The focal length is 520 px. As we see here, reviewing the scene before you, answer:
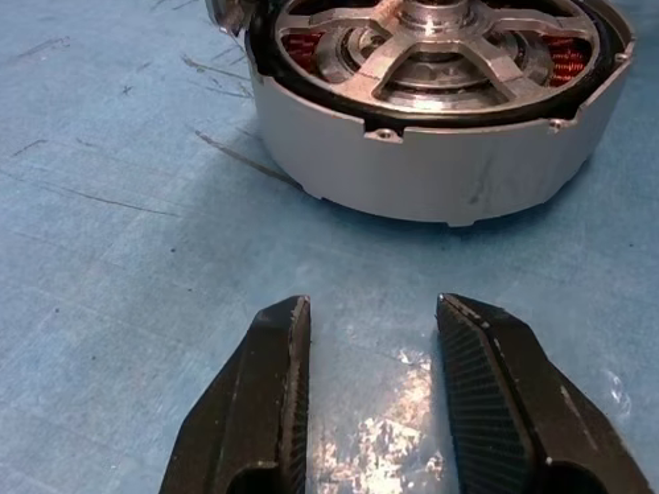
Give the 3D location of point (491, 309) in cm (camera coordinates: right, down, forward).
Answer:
(2.6, 1.0, 8.4)

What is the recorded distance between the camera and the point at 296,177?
0.126 m

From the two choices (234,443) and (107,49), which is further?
(107,49)

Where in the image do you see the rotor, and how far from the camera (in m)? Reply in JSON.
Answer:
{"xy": [437, 49], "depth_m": 0.122}

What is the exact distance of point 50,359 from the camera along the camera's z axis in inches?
4.06

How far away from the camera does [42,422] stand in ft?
0.308

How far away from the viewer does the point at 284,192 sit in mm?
138

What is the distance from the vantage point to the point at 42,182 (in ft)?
0.465

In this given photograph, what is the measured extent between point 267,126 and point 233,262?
33 mm

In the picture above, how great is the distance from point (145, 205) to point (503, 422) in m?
0.104

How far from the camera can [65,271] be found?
0.119 metres

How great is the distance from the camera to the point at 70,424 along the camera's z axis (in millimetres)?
94

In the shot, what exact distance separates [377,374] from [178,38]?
15.8cm

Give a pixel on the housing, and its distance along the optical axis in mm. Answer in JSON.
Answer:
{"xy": [437, 169], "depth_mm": 105}

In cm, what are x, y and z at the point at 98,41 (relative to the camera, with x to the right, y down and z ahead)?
(-8.8, -7.8, 20.0)

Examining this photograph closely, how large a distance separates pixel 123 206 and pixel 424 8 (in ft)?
0.292

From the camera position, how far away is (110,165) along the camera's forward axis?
0.480ft

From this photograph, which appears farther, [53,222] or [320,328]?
[53,222]

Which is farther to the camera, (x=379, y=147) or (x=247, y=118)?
(x=247, y=118)
